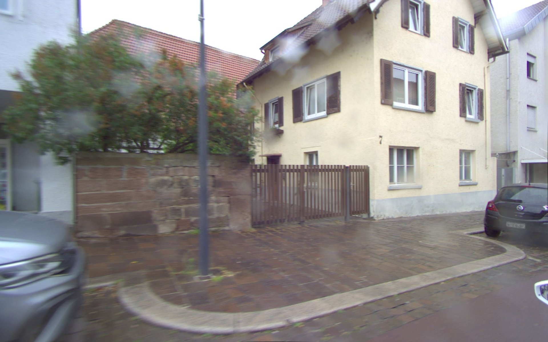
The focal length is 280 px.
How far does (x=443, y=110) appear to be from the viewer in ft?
38.6

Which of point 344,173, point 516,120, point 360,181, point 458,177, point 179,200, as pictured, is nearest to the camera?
point 179,200

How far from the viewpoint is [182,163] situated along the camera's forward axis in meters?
6.32

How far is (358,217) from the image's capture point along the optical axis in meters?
9.86

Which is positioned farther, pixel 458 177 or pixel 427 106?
pixel 458 177

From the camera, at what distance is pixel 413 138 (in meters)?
10.7

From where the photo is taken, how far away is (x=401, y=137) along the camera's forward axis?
10.3m

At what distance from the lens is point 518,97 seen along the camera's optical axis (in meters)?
15.4

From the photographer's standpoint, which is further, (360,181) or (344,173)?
(360,181)

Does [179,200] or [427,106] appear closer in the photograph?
[179,200]

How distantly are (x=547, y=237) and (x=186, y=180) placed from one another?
329 inches

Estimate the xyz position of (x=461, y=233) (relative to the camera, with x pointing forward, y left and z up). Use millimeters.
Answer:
(7512, -4943, -1552)

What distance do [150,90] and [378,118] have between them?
24.4ft

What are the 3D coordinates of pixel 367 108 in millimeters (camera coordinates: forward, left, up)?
(9729, -3150, 2146)

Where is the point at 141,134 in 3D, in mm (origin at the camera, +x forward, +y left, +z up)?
(6092, 2920, 807)

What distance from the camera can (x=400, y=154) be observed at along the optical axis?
1118 centimetres

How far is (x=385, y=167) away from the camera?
9.90 m

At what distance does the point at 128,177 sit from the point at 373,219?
7.33 meters

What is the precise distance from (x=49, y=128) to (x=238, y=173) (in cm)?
386

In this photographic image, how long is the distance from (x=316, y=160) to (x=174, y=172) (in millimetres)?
6904

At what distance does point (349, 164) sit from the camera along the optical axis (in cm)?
1040

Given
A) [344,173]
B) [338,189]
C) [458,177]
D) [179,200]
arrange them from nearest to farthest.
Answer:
[179,200]
[344,173]
[338,189]
[458,177]

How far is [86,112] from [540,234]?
1031 cm
